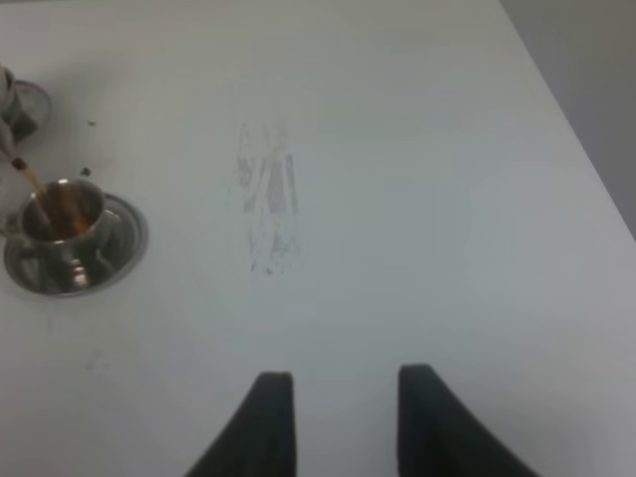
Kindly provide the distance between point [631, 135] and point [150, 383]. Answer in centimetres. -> approx. 68.9 cm
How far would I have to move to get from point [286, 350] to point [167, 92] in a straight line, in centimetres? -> approx. 29.3 cm
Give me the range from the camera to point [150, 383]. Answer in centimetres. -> approx. 39.5 cm
